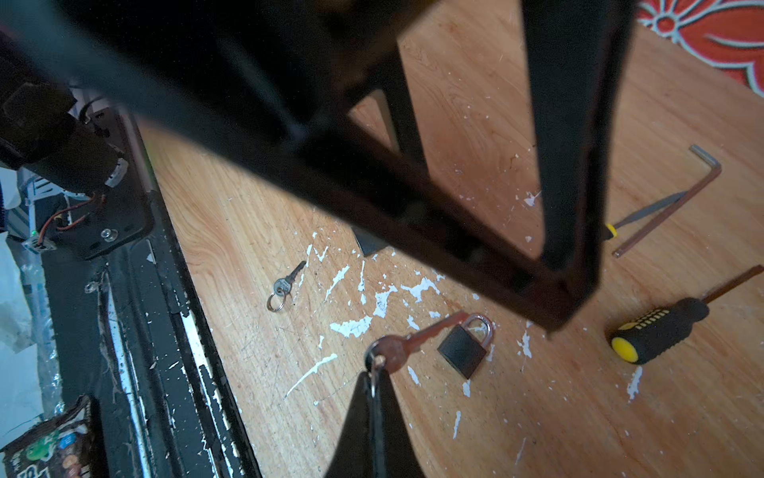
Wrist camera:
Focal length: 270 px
Q1. If the two vertical halves of the frame changed places, would the screwdriver located at x=651, y=334 be found to the right of the centre line?
A1. No

Q2. When the screwdriver located at x=651, y=334 is dragged toward the photo's centre, which side of it leads, right or left?
A2. Left

